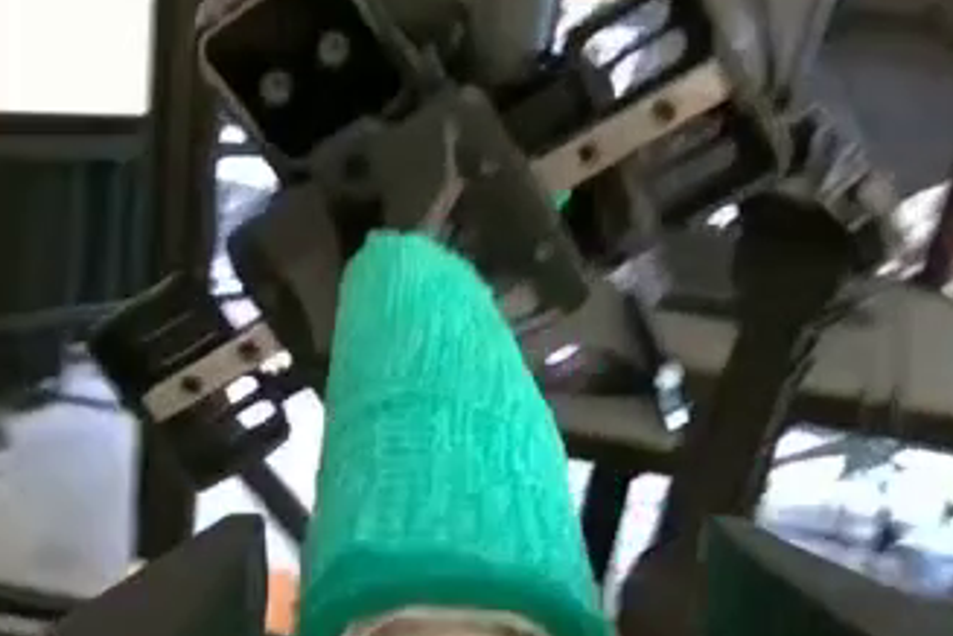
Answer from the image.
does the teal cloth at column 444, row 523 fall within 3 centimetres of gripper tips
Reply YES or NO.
YES

